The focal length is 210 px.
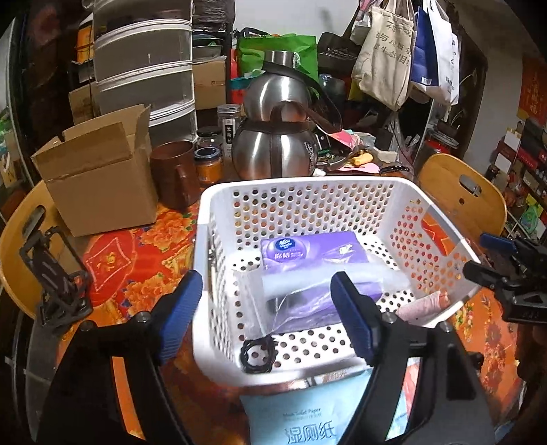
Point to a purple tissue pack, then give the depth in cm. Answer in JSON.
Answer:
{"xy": [306, 250], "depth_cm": 22.8}

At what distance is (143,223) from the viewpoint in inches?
13.46

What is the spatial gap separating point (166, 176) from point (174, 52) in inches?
10.28

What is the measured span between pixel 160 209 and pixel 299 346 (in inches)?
13.64

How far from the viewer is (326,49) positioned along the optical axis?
2.988 feet

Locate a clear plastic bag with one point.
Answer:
(271, 299)

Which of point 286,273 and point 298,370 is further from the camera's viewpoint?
point 286,273

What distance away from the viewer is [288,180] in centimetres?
25.7

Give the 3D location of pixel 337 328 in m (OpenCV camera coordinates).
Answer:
(0.078, 0.128, 0.230)

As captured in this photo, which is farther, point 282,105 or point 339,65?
point 339,65

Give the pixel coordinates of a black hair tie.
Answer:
(256,355)

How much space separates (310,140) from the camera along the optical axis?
0.357 metres

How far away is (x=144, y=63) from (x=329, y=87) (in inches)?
35.99

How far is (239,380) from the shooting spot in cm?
9.7

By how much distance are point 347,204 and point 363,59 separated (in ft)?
2.129

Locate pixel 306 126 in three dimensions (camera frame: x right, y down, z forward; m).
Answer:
(0.058, -0.166, 0.341)

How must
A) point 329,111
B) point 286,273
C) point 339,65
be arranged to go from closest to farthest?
1. point 286,273
2. point 329,111
3. point 339,65

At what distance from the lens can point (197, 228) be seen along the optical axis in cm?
18.6

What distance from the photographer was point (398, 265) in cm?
30.5

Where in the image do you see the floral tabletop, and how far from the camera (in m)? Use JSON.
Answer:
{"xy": [132, 261], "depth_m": 0.288}

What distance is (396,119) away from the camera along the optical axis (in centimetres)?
70.4
